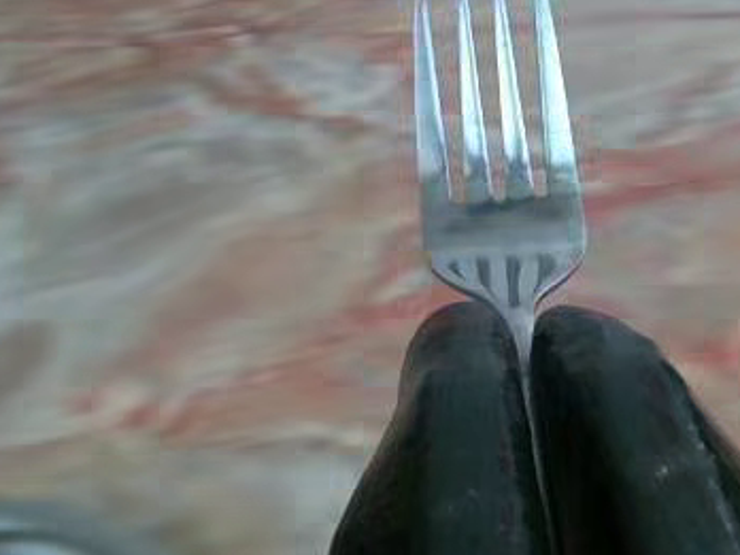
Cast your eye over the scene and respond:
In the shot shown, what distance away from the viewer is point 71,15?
0.79 meters

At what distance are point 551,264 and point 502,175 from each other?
21mm

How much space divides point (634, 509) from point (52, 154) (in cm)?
49.9

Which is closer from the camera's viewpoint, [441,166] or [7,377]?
[441,166]

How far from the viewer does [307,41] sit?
2.133 ft

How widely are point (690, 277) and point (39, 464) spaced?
0.25 metres

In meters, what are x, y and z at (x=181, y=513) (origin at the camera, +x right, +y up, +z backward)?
(-0.057, -0.072, -0.266)

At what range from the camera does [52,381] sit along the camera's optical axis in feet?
1.08

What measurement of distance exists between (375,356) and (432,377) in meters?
0.24

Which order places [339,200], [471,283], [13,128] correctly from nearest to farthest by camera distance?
[471,283] < [339,200] < [13,128]

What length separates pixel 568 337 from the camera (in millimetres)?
84

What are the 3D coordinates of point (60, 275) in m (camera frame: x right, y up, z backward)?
(-0.137, 0.000, -0.393)

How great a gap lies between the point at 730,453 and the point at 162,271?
1.121ft

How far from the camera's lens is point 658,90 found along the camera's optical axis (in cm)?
50.6

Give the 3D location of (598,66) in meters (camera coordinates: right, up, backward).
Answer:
(0.148, 0.135, -0.546)

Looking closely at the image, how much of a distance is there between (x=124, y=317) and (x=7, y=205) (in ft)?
0.47

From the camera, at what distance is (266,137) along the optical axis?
50.1cm

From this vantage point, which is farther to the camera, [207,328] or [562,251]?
[207,328]

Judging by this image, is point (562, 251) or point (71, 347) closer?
point (562, 251)

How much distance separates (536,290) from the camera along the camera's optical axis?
114 millimetres

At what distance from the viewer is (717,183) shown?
0.40 metres

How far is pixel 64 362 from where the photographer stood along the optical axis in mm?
338

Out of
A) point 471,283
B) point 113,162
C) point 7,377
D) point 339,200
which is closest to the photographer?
point 471,283
